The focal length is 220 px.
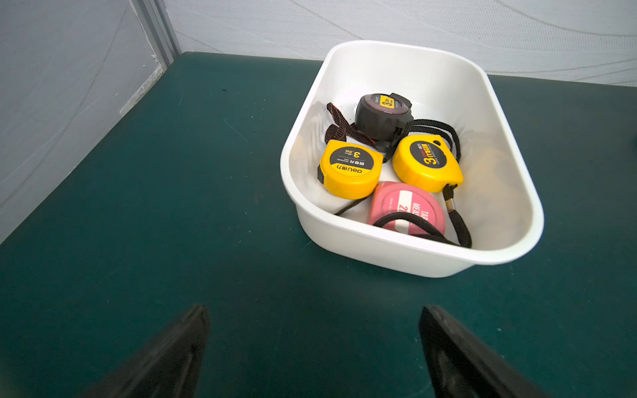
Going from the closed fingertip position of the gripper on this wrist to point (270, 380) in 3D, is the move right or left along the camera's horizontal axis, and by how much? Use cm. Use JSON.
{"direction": "left", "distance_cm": 2.6}

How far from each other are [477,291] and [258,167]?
0.212 meters

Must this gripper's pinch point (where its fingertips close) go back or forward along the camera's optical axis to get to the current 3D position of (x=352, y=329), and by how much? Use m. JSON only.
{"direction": "forward", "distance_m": 0.052}

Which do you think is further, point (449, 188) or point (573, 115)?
point (573, 115)

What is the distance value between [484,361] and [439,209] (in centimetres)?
13.4

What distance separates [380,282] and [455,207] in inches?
3.90

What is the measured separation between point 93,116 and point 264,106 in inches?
8.29

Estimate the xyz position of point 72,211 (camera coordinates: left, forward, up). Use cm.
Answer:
(22.1, 20.2, -1.5)

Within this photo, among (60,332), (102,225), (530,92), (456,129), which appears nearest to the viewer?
(60,332)

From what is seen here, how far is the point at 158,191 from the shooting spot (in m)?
0.215

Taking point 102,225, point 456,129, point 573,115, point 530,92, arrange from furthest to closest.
point 530,92
point 573,115
point 456,129
point 102,225

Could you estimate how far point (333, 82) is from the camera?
27.9cm

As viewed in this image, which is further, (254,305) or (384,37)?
(384,37)

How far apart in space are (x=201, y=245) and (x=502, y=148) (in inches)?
10.14

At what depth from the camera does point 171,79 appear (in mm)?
345

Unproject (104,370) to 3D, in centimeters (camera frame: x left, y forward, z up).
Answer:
(12.7, 13.4, -10.0)

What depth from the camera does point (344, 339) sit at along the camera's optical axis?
0.472ft

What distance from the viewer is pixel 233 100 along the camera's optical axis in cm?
30.6

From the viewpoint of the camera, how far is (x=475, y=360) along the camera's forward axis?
0.068 m

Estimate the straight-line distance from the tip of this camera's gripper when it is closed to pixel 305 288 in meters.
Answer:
0.068

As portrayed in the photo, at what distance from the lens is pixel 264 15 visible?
327mm

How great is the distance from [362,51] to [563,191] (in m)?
0.253

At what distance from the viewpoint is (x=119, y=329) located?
147 mm

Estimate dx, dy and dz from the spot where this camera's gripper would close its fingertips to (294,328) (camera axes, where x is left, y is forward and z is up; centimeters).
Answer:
(1.4, 5.1, -3.3)

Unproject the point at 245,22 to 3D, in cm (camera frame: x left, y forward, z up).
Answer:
(10.7, 33.7, 24.4)

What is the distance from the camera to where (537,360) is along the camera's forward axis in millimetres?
139

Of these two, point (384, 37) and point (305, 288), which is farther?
point (384, 37)
